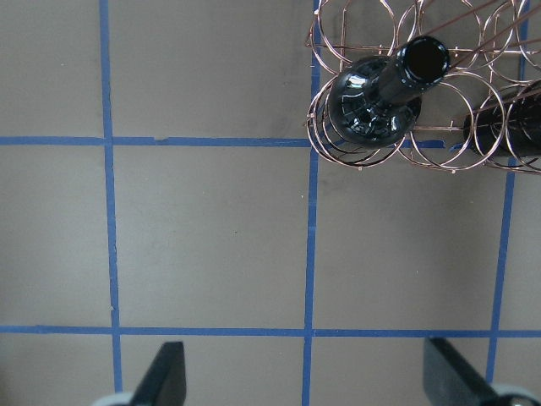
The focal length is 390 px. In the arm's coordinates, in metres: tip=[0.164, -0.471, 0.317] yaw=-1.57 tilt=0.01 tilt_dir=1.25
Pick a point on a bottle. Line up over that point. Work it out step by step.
Bottle: pixel (374, 96)
Spot straight below the gripper: (285, 227)
Gap right in the picture ≈ 0.060 m
Gap up in the picture ≈ 0.121 m
Picture right, in the arm's axes = (cos(yaw), sin(yaw)) = (cos(-1.57), sin(-1.57)) = (0.001, -1.000)
Picture up, in the arm's axes = (-sin(yaw), cos(yaw)) = (1.000, 0.001)
Move = gap right × picture right + gap up × picture up = 0.060 × (0.001, -1.000) + 0.121 × (1.000, 0.001) = (0.121, -0.060) m
Target = tip + move = (0.164, -0.471) + (0.121, -0.060) = (0.285, -0.531) m
Distance to move = √(0.121² + (-0.060)²) = 0.135 m
Already lined up (within 0.02 m)? 0.135 ≥ 0.02, so no
